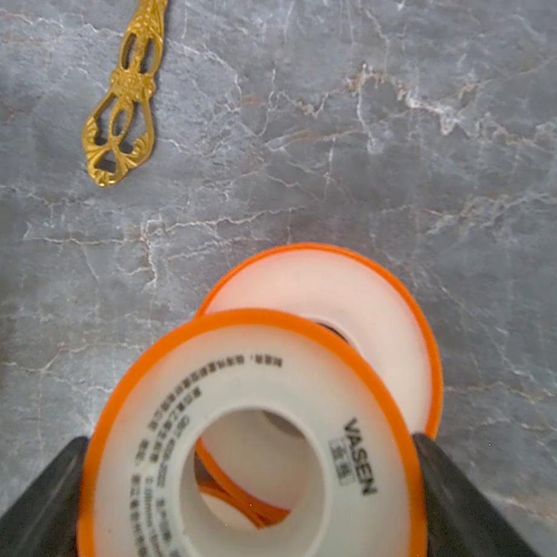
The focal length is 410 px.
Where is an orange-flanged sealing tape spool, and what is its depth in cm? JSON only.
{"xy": [239, 360], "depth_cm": 8.4}
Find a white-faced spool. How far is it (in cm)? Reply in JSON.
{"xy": [319, 282], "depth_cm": 11.5}
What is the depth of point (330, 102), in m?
0.140
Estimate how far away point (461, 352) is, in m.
0.134
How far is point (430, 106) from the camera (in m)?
0.138
